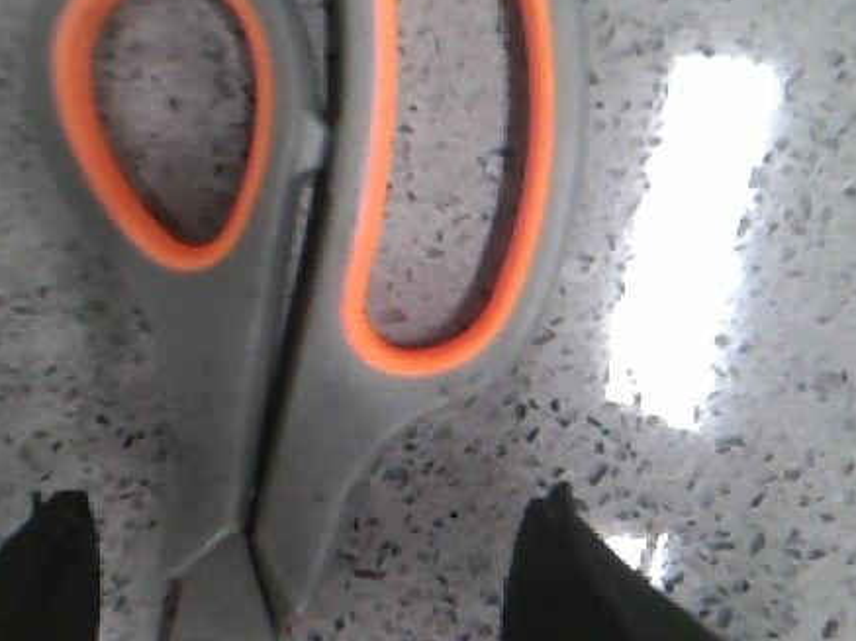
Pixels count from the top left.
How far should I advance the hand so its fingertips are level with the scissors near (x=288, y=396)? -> 24 mm
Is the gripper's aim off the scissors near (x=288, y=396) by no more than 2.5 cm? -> yes
